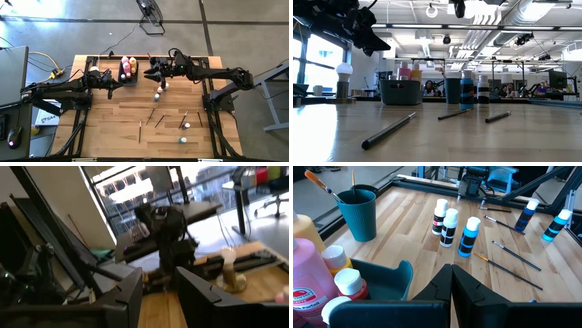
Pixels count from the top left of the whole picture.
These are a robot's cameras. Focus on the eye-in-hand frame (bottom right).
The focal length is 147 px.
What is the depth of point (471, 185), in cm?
62.4
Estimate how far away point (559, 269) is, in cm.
37.5
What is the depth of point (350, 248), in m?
0.35
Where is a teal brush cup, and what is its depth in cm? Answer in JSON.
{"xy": [359, 213], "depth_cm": 30.8}
